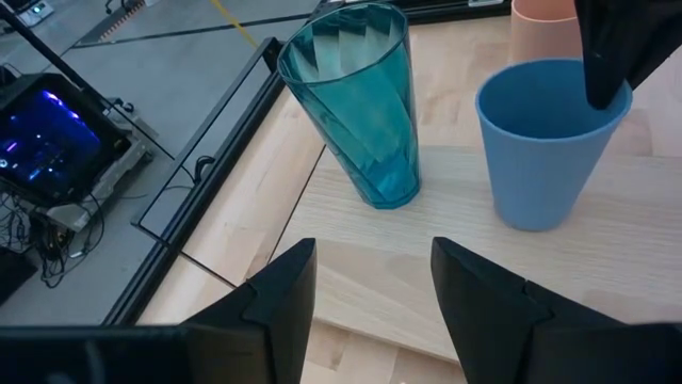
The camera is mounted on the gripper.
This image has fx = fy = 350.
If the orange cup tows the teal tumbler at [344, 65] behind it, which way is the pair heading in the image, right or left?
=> right
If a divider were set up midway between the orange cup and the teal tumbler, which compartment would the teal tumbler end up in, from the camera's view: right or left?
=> left
